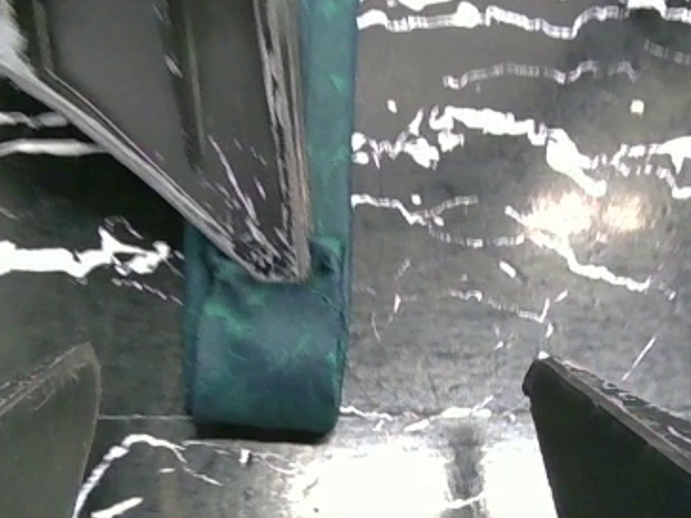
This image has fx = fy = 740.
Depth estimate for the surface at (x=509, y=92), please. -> 226 mm
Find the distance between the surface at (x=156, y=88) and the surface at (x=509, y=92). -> 109 mm
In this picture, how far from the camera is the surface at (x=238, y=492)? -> 175 mm
